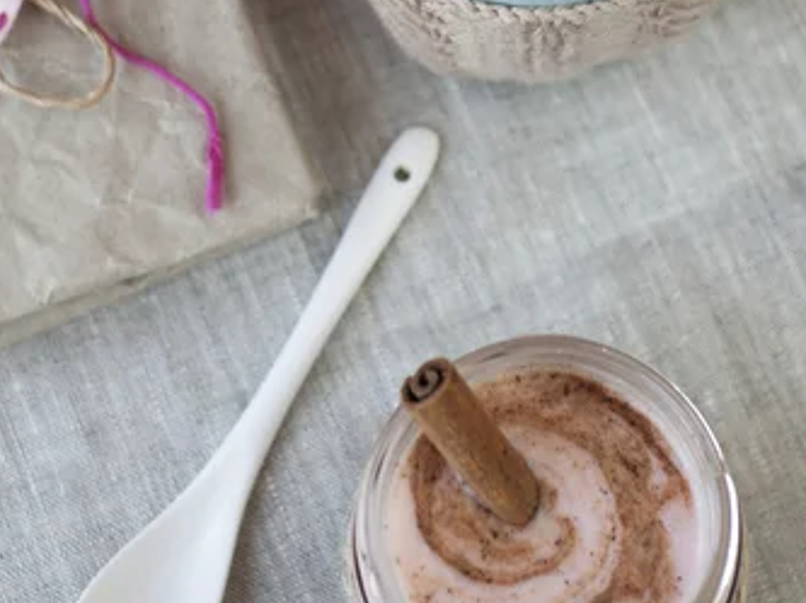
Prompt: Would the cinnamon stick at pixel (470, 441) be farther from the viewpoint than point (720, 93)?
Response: nope

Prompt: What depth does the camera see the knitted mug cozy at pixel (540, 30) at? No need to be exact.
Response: 55 centimetres

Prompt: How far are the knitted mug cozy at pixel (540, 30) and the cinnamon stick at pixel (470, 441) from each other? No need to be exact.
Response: 9 centimetres

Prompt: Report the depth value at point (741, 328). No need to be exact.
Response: 62 centimetres

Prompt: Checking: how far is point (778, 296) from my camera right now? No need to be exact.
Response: 62 centimetres

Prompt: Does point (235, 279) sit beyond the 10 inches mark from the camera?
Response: yep

